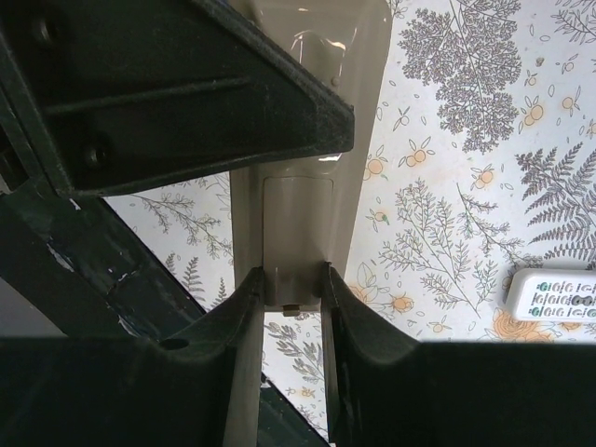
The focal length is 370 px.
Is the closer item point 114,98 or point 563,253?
point 114,98

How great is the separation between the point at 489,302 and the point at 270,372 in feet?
0.73

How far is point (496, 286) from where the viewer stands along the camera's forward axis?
337mm

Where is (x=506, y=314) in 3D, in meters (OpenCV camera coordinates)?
(0.200, 0.083, 0.349)

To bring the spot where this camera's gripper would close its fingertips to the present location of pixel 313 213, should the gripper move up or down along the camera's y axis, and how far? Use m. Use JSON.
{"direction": "up", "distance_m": 0.024}

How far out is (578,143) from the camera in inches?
11.57

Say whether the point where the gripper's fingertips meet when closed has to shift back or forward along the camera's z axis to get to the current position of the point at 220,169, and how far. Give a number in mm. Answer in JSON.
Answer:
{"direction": "back", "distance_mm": 43}

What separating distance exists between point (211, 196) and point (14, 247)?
0.18 meters

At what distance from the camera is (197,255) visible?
12.47 inches

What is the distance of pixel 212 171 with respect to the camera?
0.11 m

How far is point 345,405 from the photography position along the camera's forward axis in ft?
0.24

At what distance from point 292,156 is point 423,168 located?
0.21 metres

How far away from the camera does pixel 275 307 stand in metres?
0.15

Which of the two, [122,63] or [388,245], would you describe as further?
[388,245]

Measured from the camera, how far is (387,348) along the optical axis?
0.232ft

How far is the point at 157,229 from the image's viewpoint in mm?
307

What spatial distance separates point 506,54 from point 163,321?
14.24 inches

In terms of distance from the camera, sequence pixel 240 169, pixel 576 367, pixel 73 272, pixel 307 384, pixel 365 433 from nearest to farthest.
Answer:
pixel 576 367 < pixel 365 433 < pixel 240 169 < pixel 73 272 < pixel 307 384

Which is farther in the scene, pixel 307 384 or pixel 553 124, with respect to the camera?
pixel 307 384

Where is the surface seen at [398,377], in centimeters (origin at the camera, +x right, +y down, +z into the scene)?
(1.2, 1.9, 4.5)

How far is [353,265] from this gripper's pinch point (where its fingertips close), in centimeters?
18.4

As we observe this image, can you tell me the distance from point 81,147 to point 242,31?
1.98 inches

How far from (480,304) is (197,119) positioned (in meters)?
0.33

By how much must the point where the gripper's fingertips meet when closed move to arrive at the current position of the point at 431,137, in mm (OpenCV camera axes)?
(107, -90, 139)

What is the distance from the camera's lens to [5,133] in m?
0.09

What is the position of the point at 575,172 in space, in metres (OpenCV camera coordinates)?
(0.232, -0.046, 0.302)

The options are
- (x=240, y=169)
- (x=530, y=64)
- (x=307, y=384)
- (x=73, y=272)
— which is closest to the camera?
(x=240, y=169)
